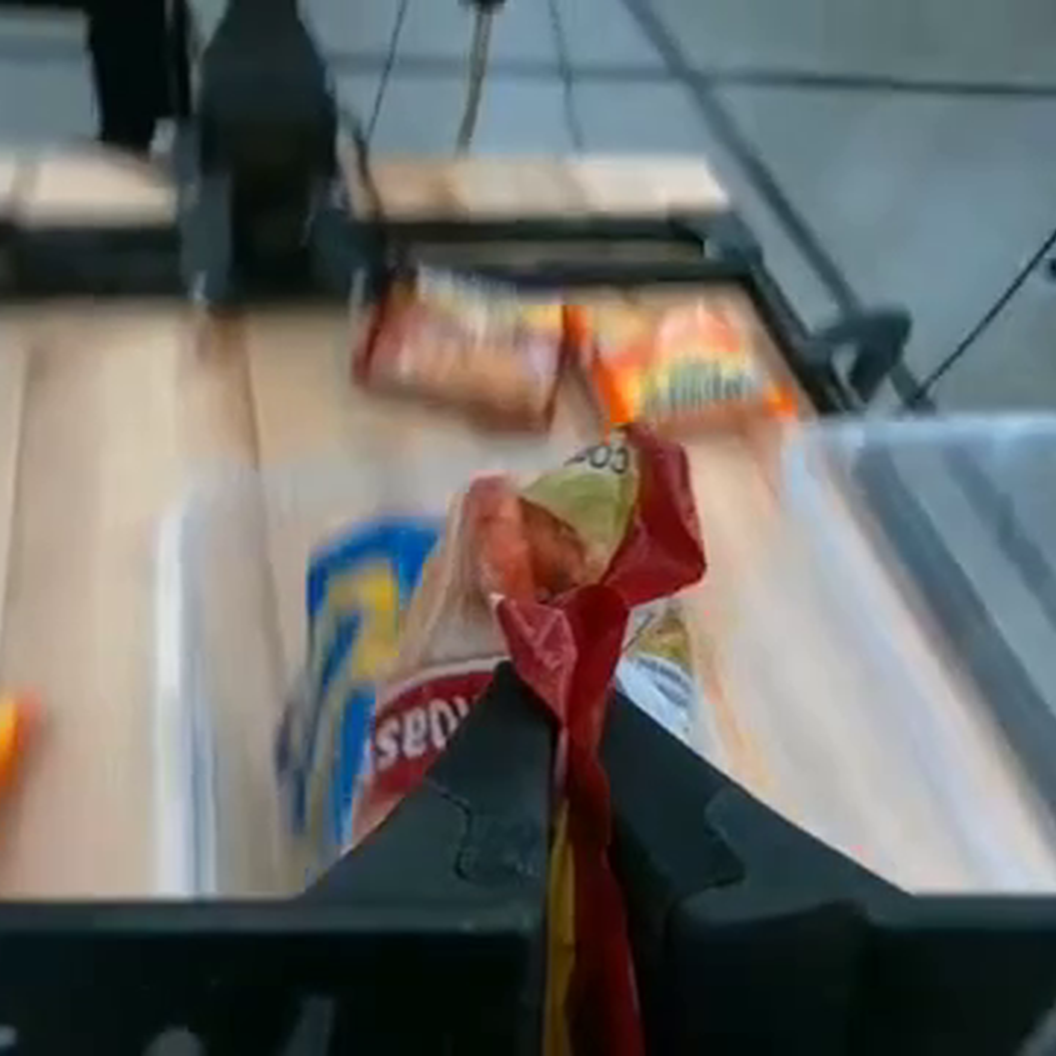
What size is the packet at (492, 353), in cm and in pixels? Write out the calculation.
True size: about 13.0 cm
Endpoints: (371, 320), (561, 372)
Apparent size = sqrt((561 - 371)^2 + (372 - 320)^2) = 197 px
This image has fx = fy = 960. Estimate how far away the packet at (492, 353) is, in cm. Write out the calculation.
Distance from the camera = focal length * true size / apparent size = 960 * 13.0 / 197 = 63.4 cm
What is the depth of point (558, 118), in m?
2.636
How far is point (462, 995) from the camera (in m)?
0.036
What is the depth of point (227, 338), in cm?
63.9
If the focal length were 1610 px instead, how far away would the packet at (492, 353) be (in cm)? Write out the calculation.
Distance from the camera = focal length * true size / apparent size = 1610 * 13.0 / 197 = 106.2 cm
